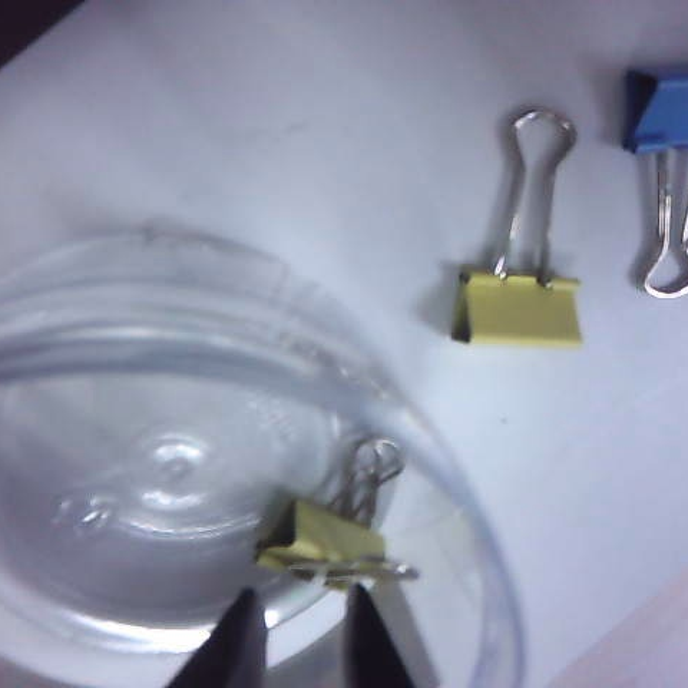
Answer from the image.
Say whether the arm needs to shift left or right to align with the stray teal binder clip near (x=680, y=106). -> right
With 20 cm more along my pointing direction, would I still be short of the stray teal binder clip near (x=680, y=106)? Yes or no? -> no
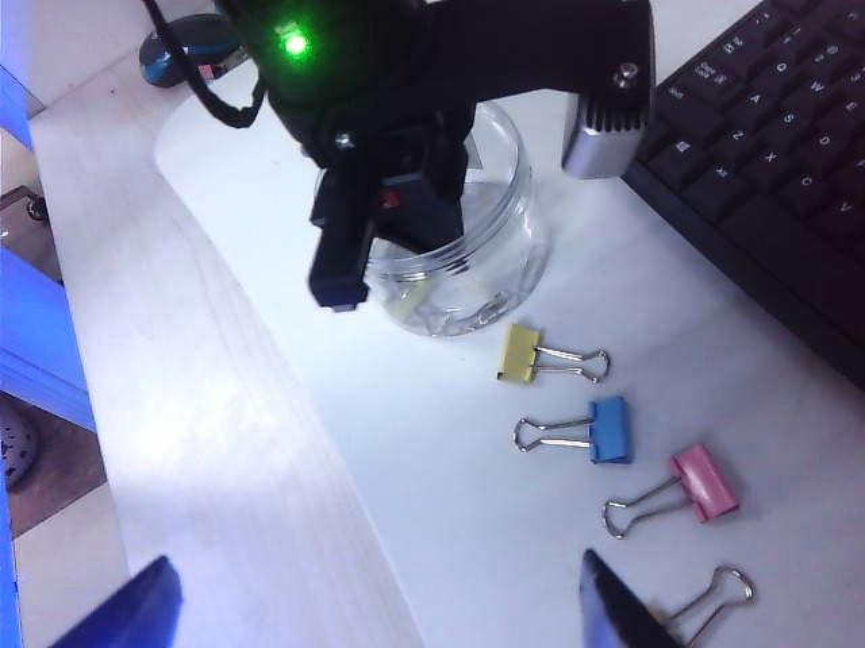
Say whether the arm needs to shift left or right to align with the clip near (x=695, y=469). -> right
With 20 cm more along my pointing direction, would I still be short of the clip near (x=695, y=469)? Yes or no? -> no
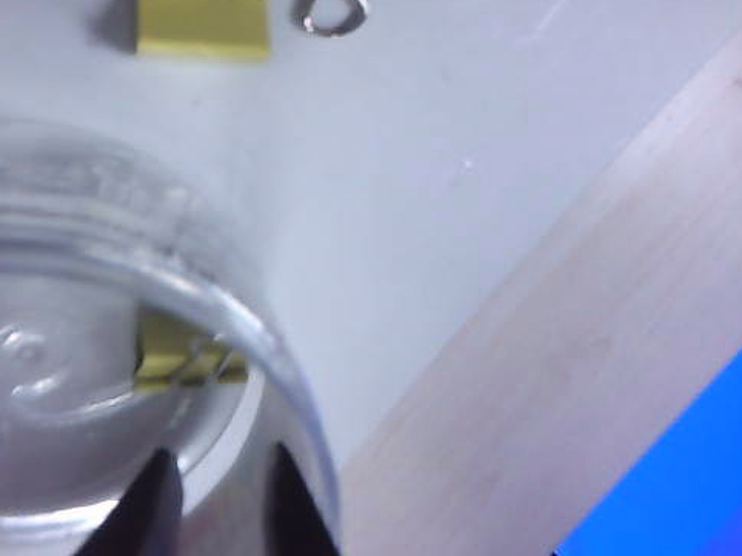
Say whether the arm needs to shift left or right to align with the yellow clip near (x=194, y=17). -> left
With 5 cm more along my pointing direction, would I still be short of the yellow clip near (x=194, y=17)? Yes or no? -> yes
